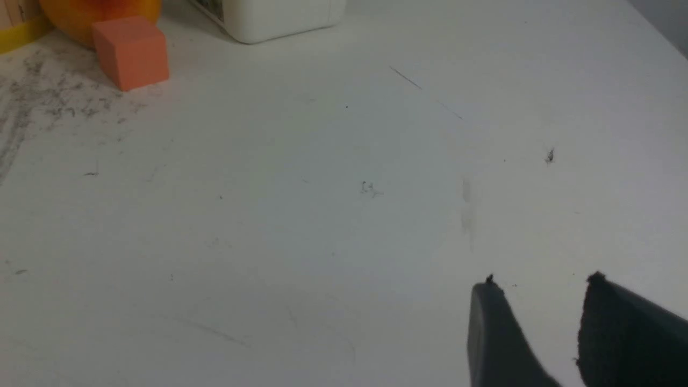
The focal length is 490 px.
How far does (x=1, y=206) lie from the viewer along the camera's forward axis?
25.7cm

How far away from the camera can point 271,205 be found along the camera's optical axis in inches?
11.19

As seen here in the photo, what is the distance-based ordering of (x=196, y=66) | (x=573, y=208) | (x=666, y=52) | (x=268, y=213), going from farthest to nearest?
(x=666, y=52) > (x=196, y=66) > (x=573, y=208) > (x=268, y=213)

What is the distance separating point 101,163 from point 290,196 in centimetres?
11.3

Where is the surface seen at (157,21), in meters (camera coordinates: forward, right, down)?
(0.428, -0.172, -0.158)

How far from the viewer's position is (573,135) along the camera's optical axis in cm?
38.3

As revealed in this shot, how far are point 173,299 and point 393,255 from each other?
0.377 feet

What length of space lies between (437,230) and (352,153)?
0.270 feet

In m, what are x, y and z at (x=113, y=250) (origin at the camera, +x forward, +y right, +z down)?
(0.247, -0.122, 0.024)

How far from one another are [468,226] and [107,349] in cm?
19.9

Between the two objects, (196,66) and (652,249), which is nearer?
(652,249)

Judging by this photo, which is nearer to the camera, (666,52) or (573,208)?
(573,208)

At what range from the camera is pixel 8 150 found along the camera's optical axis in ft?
0.94

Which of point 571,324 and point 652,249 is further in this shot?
point 652,249

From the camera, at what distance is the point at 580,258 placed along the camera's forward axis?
0.937 ft

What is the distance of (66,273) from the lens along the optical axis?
0.768 ft

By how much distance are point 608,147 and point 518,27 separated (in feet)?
0.67

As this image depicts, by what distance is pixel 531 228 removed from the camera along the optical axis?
0.30 meters

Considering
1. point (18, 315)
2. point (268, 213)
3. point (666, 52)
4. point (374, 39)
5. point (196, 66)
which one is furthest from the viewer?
point (666, 52)

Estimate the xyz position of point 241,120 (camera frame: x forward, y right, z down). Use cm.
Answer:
(34.0, -7.9, -5.7)

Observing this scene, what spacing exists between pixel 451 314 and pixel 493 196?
10.1 centimetres

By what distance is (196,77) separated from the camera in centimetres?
37.1

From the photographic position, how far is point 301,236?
0.887 feet
